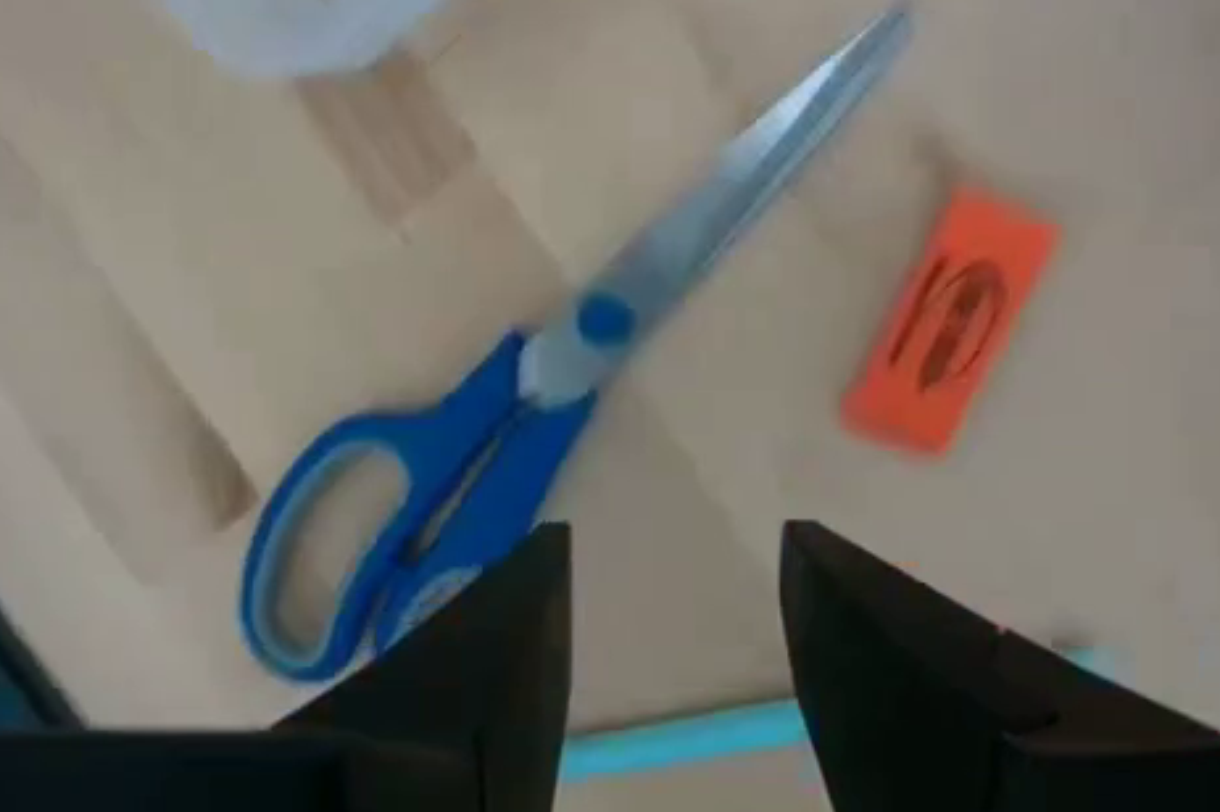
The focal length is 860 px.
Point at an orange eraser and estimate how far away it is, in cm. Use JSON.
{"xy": [952, 317], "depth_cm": 16.0}
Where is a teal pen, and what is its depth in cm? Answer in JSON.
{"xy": [665, 736], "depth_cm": 19.6}
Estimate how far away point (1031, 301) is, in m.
0.16
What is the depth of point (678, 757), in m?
0.20
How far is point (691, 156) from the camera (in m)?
0.17
